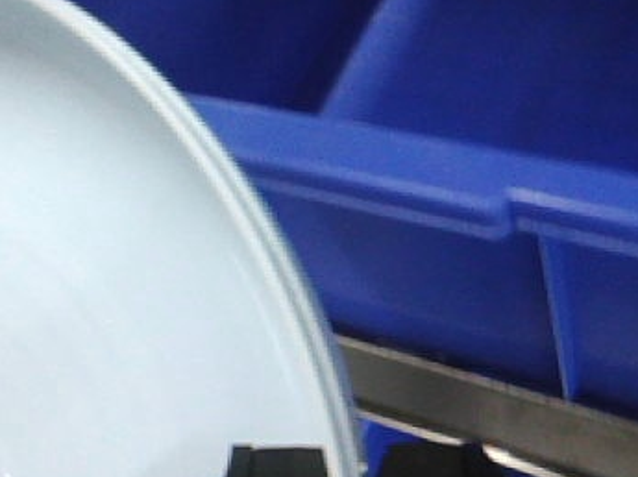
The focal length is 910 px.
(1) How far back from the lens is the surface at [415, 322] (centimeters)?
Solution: Approximately 40.2 centimeters.
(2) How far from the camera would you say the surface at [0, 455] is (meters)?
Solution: Approximately 0.155 meters.
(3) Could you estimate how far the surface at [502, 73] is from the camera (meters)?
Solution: Approximately 0.538 meters.
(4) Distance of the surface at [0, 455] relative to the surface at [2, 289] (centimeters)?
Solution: Approximately 2.8 centimeters.
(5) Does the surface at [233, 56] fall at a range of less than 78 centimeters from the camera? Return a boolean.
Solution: True
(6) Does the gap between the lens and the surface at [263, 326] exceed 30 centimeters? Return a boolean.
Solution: False
